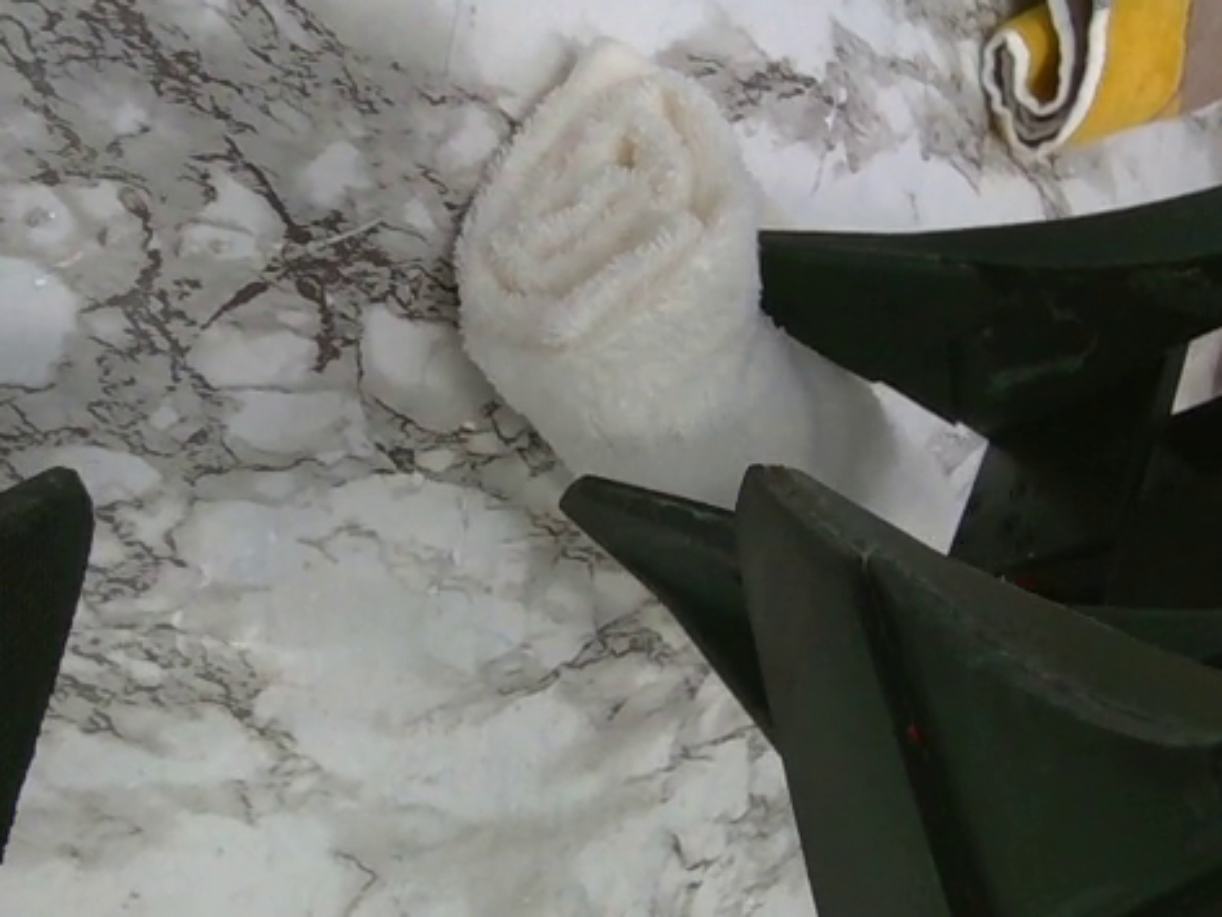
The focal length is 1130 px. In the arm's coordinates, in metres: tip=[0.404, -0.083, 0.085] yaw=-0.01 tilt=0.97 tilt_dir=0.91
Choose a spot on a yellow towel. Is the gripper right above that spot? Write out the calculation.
Yellow towel: at (1137, 40)
Going straight down, the gripper lands at: (155, 406)
Gap right in the image ≈ 0.344 m
Gap up in the image ≈ 0.087 m
Image right, in the arm's axes = (cos(yaw), sin(yaw)) = (cos(-0.01), sin(-0.01)) = (1.000, -0.010)
Image up, in the arm's axes = (-sin(yaw), cos(yaw)) = (0.010, 1.000)
Move = gap right · image right + gap up · image up = 0.344 · (1.000, -0.010) + 0.087 · (0.010, 1.000) = (0.345, 0.084) m
New position = tip + move = (0.404, -0.083) + (0.345, 0.084) = (0.749, 0.001) m
Distance to move = √(0.345² + 0.084²) = 0.355 m
Lined up (within 0.02 m)? 0.355 ≥ 0.02, so no
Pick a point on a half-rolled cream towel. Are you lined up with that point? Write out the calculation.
Half-rolled cream towel: at (627, 348)
Going straight down, the gripper lands at: (155, 406)
Gap right in the image ≈ 0.081 m
Gap up in the image ≈ 0.008 m
Image right, in the arm's axes = (cos(yaw), sin(yaw)) = (cos(-0.01), sin(-0.01)) = (1.000, -0.010)
Image up, in the arm's axes = (-sin(yaw), cos(yaw)) = (0.010, 1.000)
Move = gap right · image right + gap up · image up = 0.081 · (1.000, -0.010) + 0.008 · (0.010, 1.000) = (0.081, 0.007) m
New position = tip + move = (0.404, -0.083) + (0.081, 0.007) = (0.485, -0.076) m
Distance to move = √(0.081² + 0.007²) = 0.081 m
Lined up (within 0.02 m)? 0.081 ≥ 0.02, so no
